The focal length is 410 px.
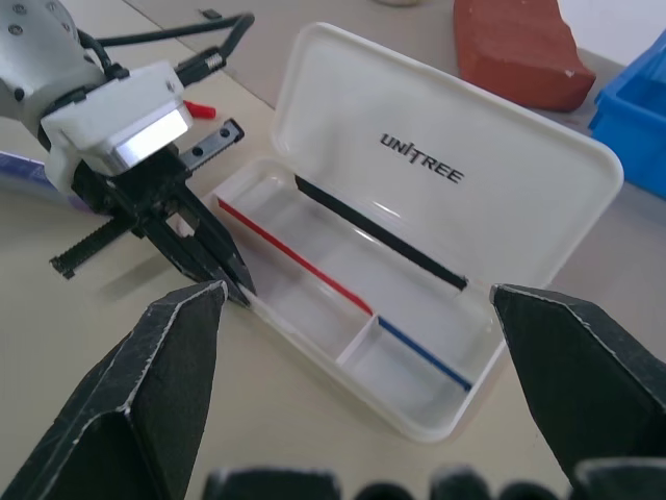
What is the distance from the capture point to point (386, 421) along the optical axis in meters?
0.200

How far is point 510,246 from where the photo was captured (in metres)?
0.235

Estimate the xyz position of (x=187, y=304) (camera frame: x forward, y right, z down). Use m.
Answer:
(0.078, -0.027, 0.011)

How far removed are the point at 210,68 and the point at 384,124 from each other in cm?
10.8

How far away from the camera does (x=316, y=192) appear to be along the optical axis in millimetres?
292

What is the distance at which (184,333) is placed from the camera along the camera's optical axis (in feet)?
0.247

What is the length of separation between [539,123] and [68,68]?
233mm

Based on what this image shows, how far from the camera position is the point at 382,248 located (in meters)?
0.272

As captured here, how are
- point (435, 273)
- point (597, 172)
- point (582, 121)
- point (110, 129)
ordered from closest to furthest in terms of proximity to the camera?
point (110, 129)
point (597, 172)
point (435, 273)
point (582, 121)

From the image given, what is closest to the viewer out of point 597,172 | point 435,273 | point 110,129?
point 110,129

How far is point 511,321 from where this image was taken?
3.71 inches

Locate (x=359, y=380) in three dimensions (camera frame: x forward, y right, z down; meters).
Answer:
(0.210, 0.016, 0.067)

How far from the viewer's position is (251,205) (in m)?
0.288

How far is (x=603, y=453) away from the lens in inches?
2.60

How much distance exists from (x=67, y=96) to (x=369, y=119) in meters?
0.166

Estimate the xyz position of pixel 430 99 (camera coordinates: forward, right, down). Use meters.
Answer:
(0.239, 0.059, -0.087)

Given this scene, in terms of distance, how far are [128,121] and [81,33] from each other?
96mm

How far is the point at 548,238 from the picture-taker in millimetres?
224

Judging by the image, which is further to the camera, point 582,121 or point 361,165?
point 582,121

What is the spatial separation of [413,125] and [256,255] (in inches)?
4.92

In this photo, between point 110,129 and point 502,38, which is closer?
point 110,129

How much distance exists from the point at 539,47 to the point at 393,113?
0.252 m

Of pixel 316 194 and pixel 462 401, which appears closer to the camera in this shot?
pixel 462 401
